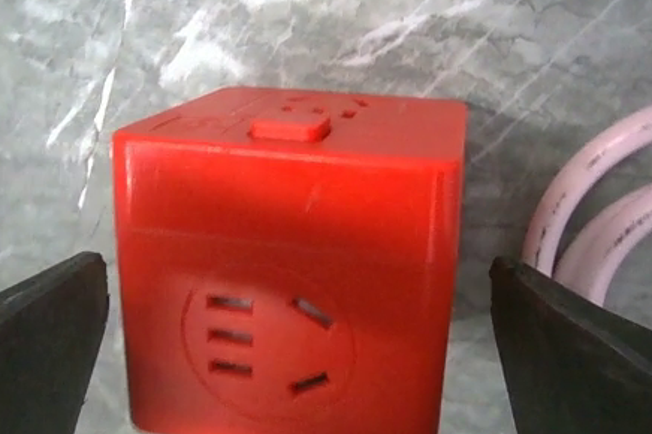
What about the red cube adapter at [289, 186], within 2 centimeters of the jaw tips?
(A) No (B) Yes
A
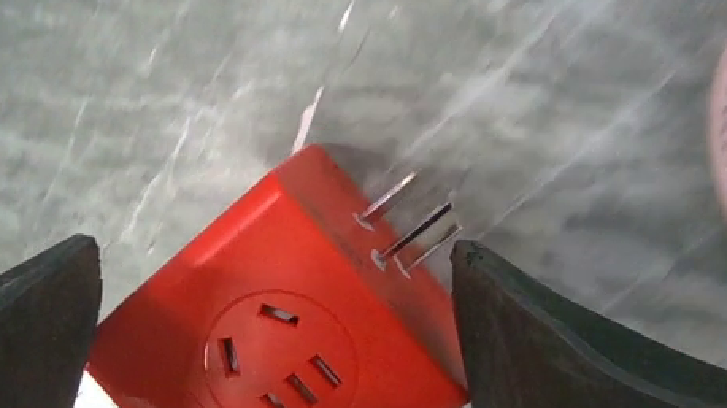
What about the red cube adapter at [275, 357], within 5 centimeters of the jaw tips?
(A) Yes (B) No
A
